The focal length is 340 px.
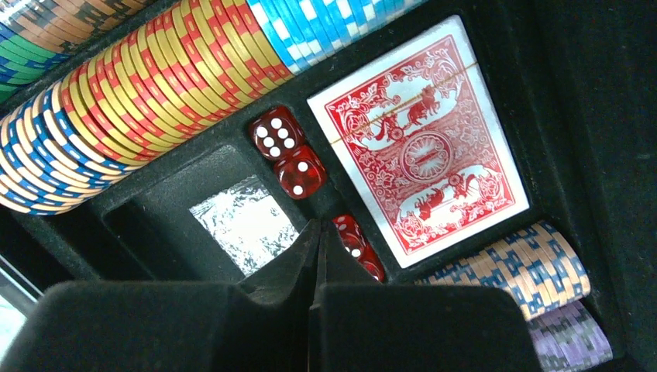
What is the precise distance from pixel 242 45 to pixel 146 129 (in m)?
0.044

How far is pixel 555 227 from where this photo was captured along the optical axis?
152 mm

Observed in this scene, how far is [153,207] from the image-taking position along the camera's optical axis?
0.162m

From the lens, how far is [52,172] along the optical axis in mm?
115

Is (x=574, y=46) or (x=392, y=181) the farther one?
(x=392, y=181)

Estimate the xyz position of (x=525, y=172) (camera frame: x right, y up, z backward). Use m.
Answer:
(0.084, 0.005, -0.146)

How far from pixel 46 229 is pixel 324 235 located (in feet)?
0.352

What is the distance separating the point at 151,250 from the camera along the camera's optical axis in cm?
16.1

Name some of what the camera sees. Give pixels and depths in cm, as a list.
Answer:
- red deck [422,146]: 13.9 cm

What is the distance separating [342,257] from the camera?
0.097 meters

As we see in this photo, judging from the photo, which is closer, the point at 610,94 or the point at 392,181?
the point at 610,94

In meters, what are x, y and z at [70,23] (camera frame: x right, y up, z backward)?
(-0.084, 0.051, -0.106)

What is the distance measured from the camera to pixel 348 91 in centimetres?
13.0

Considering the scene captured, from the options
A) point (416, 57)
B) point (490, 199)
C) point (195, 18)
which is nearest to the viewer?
point (195, 18)

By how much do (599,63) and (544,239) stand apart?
0.078 m

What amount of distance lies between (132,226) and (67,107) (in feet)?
0.215

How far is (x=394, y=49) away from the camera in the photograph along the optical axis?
126 mm

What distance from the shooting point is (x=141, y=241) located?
0.158 metres
